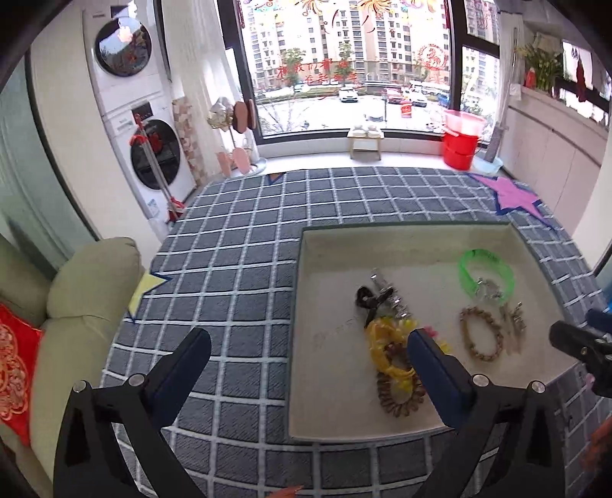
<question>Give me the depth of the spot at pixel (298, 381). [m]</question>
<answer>0.145</answer>
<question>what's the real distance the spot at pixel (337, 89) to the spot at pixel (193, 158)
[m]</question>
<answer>1.270</answer>
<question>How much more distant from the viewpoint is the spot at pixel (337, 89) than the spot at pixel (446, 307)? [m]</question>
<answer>1.329</answer>
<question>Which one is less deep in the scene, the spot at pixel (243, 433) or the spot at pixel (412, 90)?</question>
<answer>spot at pixel (243, 433)</answer>
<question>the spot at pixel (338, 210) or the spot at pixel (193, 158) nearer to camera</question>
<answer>spot at pixel (338, 210)</answer>
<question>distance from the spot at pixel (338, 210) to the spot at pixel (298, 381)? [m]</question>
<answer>0.224</answer>
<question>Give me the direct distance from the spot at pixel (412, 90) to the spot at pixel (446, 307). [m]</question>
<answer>2.032</answer>
